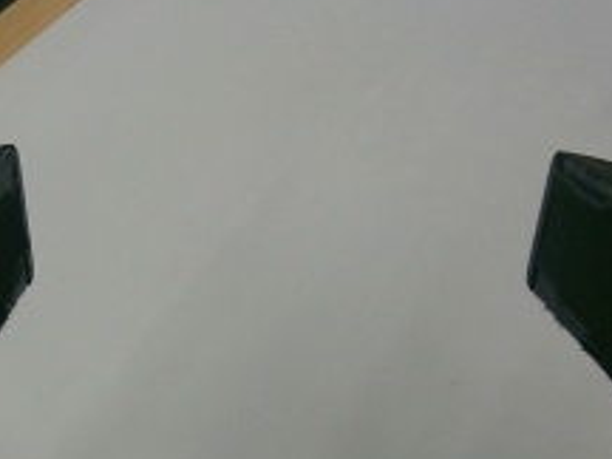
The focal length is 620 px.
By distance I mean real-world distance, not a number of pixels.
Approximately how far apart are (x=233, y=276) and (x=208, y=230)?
0.086 feet

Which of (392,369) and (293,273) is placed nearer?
(392,369)

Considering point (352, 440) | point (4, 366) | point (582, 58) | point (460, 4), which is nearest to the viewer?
point (352, 440)

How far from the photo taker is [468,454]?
7.10 inches

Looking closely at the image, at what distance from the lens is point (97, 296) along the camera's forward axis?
0.776ft

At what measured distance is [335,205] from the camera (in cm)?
24.2

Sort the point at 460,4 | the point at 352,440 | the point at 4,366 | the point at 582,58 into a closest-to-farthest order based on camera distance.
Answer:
the point at 352,440
the point at 4,366
the point at 582,58
the point at 460,4

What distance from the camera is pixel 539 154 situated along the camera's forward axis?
239 mm

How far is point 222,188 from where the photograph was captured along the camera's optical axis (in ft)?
0.851

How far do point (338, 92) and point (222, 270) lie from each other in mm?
103

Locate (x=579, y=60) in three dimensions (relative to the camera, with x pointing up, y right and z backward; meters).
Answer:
(0.070, 0.112, -0.265)

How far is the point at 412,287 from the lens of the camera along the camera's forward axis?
21.5cm

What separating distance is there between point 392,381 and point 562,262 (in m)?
0.119

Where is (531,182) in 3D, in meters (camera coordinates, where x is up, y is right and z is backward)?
(0.017, 0.080, -0.232)

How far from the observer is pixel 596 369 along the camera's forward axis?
0.189m

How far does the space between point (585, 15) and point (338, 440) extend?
0.701 ft

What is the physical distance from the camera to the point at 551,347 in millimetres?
195

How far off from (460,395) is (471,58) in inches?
6.10

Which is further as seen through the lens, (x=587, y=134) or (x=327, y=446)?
(x=587, y=134)

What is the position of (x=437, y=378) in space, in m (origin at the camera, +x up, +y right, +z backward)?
(-0.045, 0.039, -0.195)

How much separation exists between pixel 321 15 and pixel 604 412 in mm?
226

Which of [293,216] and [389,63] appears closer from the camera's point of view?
[293,216]

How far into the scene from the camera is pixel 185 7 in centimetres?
35.1
